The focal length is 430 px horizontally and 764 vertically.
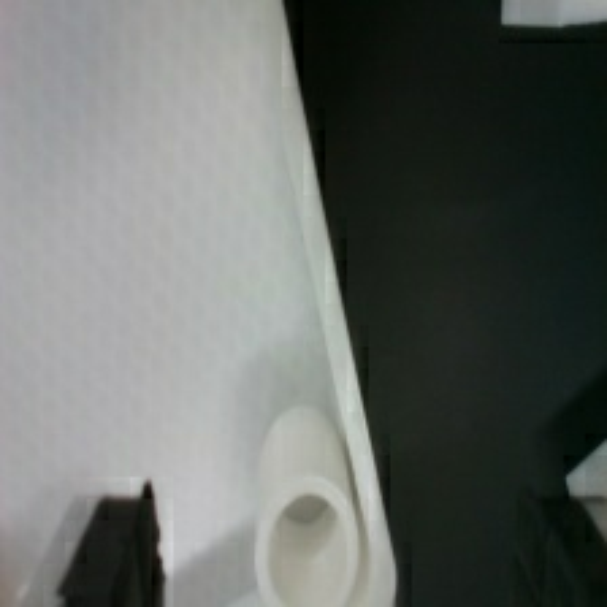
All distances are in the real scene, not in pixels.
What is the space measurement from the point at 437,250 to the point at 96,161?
115mm

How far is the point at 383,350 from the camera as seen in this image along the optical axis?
0.521 ft

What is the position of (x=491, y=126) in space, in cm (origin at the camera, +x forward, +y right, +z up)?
(14.6, 6.3, 3.3)

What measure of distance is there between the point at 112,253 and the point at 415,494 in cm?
12.4

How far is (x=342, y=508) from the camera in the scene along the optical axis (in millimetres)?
137

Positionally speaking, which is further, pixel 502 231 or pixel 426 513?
pixel 426 513

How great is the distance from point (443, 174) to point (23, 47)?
5.26 inches

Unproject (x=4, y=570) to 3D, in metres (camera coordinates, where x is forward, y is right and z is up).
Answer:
(0.155, -0.111, -0.056)

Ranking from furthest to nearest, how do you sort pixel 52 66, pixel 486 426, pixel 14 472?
pixel 486 426, pixel 14 472, pixel 52 66

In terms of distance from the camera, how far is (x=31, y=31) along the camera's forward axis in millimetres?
126

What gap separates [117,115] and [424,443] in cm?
12.7

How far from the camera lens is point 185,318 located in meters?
0.147

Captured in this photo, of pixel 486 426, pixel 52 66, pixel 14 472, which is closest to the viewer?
pixel 52 66

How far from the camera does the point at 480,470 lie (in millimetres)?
174

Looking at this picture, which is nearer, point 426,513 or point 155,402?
point 155,402

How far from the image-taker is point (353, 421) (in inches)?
5.41

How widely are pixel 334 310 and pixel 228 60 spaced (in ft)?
0.189

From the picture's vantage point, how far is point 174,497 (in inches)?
6.25

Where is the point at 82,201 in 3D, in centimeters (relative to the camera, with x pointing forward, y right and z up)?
(13.6, -7.1, 1.7)

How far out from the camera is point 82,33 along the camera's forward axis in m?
0.127

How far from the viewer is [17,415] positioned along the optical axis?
0.481ft
